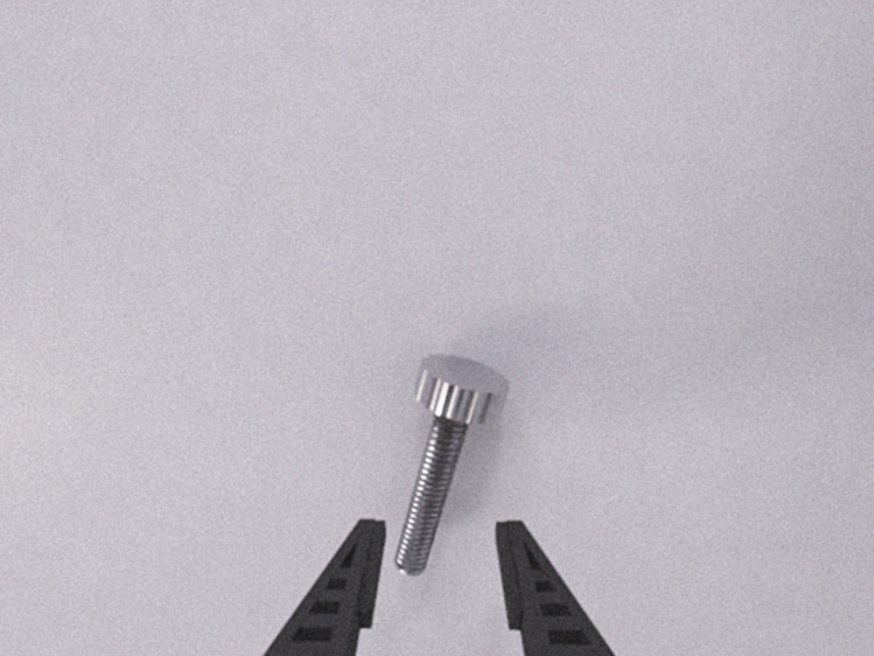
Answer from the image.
**Alignment to the bolt, two components please: lateral and vertical. In millimetres, please.**
3 mm to the right, then 24 mm up

**The spot at (131, 364): lateral and vertical shift needed to align the TCP? In millimetres, please.**
70 mm to the left, then 25 mm up

**Is the spot at (527, 58) at a distance of less than 200 mm from the tips of the gripper fingers? True or false?**
true

**does the gripper's pointing line pass within 29 mm of the spot at (684, 484)
True or false?**
false

